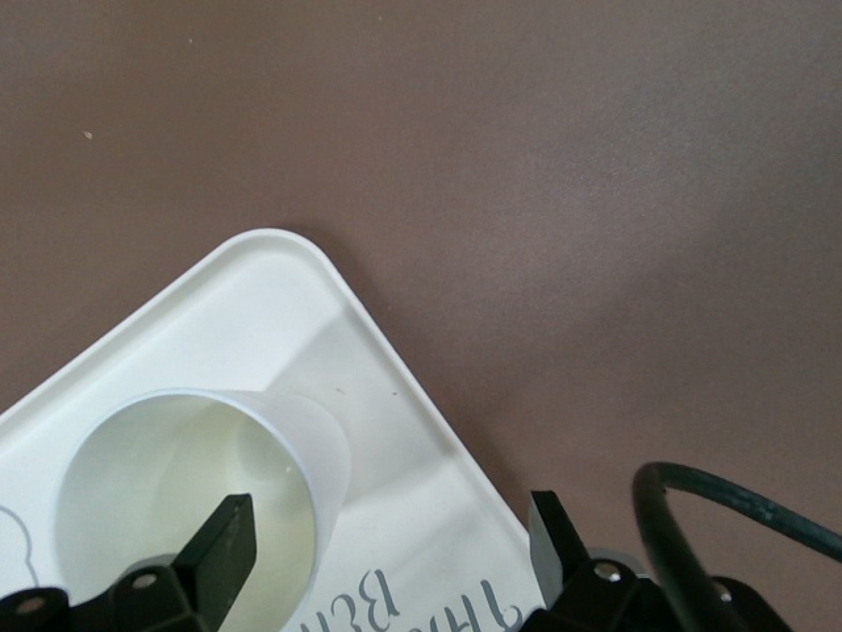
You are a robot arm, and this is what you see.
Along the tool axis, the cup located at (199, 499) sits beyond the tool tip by 3.0cm.
